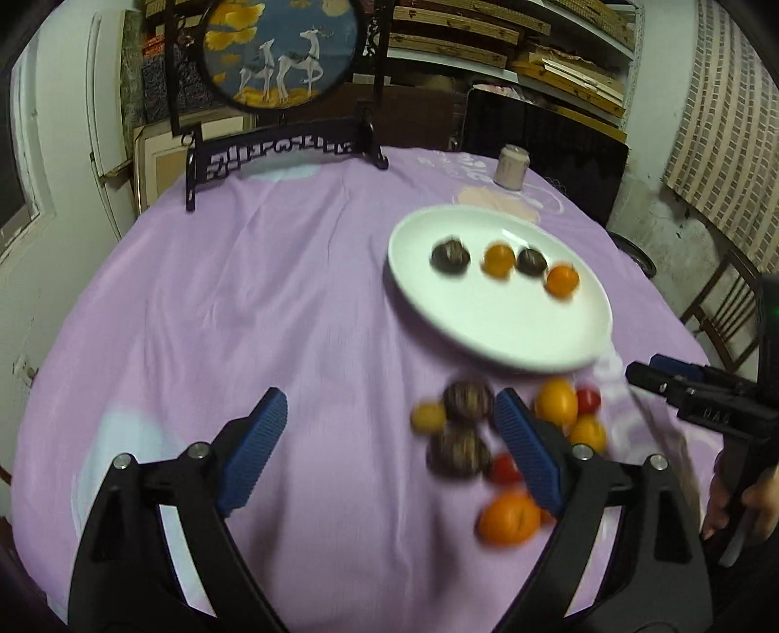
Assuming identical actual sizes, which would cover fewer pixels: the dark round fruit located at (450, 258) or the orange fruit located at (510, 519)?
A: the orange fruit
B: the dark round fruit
B
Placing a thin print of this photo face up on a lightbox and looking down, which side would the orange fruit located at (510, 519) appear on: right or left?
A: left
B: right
B
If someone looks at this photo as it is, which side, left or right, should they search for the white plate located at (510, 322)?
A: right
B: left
A
